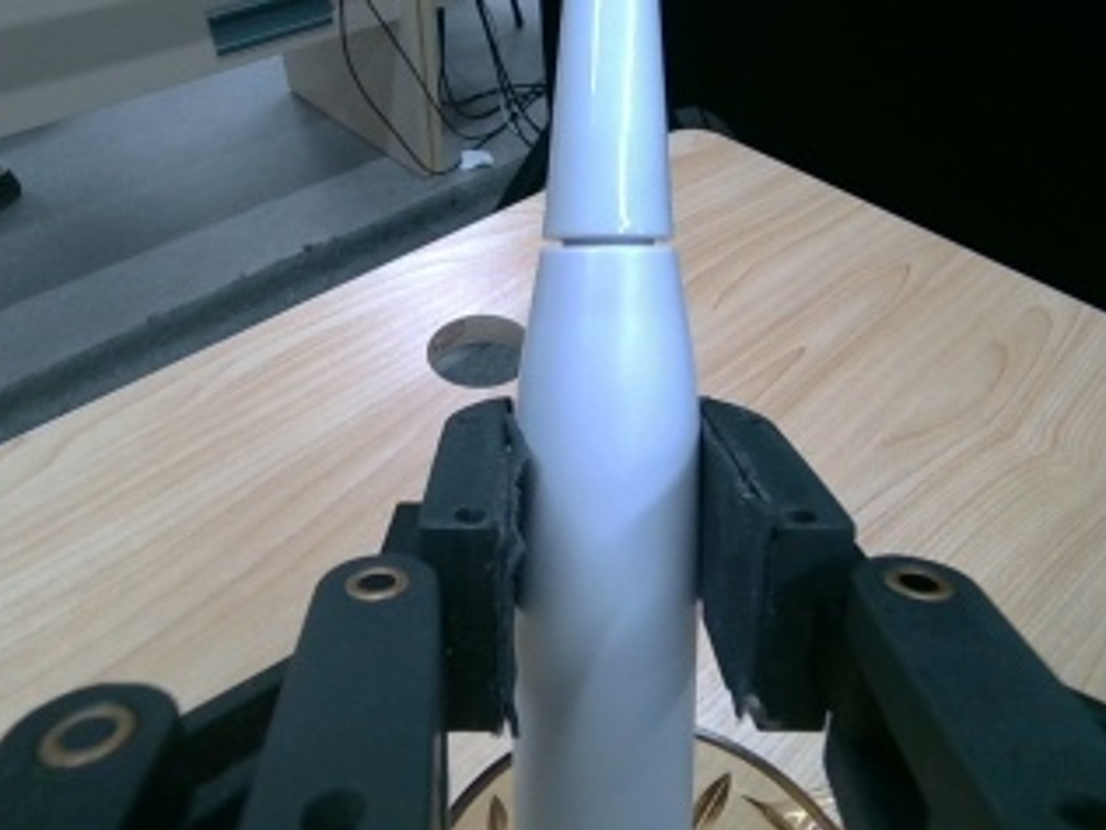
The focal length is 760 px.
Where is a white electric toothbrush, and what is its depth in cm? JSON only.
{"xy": [610, 411], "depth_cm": 9.0}
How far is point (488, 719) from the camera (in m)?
0.079
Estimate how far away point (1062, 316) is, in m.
0.363
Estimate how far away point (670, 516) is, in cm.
9.3
